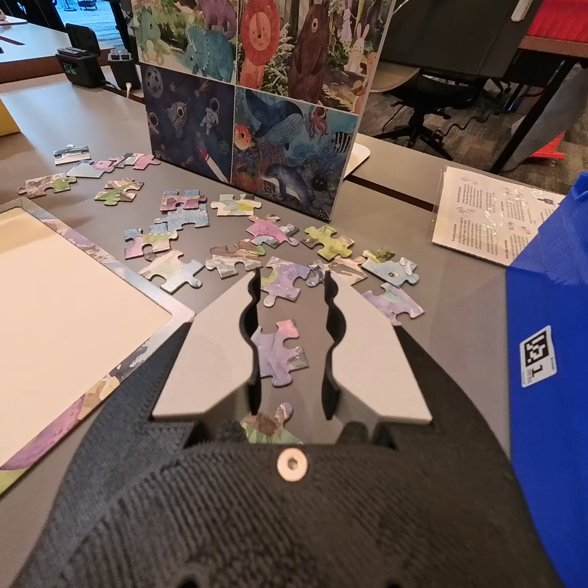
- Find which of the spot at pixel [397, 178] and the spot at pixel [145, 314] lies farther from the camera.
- the spot at pixel [397, 178]
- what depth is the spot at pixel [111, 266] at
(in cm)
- 24.9 centimetres
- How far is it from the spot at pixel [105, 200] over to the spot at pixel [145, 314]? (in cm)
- 20.0 centimetres
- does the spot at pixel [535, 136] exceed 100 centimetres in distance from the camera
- yes
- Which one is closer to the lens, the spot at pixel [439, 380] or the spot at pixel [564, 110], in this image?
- the spot at pixel [439, 380]
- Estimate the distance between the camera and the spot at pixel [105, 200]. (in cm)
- 31.4 centimetres
